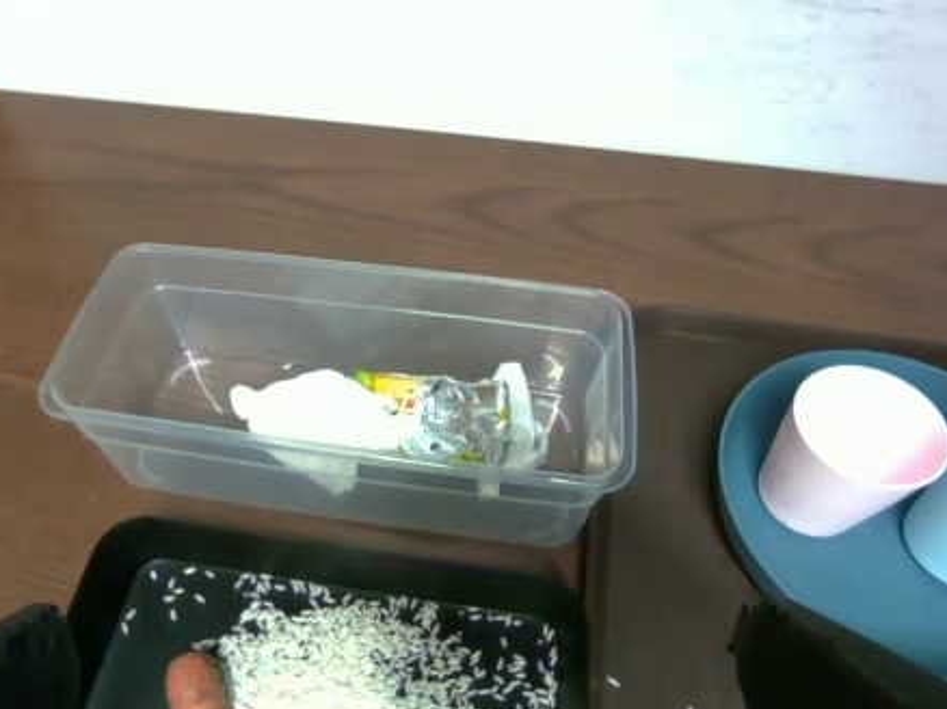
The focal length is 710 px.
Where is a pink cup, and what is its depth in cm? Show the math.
Location: (863, 439)
Edges: (808, 379), (881, 509)
Size in the image = √((881 - 808)² + (509 - 379)²) = 149 px
Actual size ≈ 7.5 cm
Distance = focal length · actual size / size in the image = 710 · 7.5 / 149 = 35.7 cm
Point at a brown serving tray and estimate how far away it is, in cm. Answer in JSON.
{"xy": [667, 593], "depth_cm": 40.0}
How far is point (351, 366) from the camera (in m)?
0.489
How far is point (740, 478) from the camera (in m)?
0.418
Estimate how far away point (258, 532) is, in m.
0.412
